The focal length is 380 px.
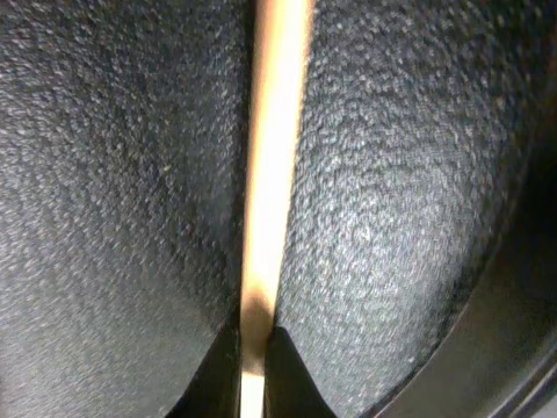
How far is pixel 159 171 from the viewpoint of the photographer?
7.4 cm

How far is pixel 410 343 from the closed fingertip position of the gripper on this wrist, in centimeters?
5.0

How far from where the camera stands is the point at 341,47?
65mm

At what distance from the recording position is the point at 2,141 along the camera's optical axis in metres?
0.066

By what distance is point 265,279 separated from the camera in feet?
0.279

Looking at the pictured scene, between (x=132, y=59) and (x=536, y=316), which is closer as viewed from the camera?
(x=132, y=59)

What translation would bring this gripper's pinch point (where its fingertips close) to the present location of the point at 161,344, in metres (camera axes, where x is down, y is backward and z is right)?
(0.004, -0.009, -0.025)

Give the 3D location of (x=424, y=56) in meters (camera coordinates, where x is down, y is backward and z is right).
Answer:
(-0.027, -0.068, 0.025)

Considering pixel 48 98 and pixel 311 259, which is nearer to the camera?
pixel 48 98

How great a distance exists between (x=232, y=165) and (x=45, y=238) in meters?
0.046

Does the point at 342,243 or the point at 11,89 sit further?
the point at 342,243

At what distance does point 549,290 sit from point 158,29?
98 millimetres

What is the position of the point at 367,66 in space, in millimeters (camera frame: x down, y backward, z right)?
(-25, -67, 15)

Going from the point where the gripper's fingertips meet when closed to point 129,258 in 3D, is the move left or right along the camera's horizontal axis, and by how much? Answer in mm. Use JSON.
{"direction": "left", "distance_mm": 26}

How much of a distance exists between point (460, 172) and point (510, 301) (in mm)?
38

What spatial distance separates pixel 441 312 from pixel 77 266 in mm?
95

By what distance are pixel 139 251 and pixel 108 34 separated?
0.046 meters

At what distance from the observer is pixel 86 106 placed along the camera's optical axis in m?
0.065

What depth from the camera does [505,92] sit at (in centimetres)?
7.3

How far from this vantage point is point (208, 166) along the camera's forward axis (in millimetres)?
74

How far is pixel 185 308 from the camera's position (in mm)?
96

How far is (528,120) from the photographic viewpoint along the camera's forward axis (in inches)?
3.04

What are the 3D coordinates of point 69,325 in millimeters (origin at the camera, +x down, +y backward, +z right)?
(31, -96, -56)

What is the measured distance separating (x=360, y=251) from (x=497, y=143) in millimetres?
36

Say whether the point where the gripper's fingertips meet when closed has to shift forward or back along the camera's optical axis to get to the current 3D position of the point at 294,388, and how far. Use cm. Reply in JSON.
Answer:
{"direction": "back", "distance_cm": 3.1}
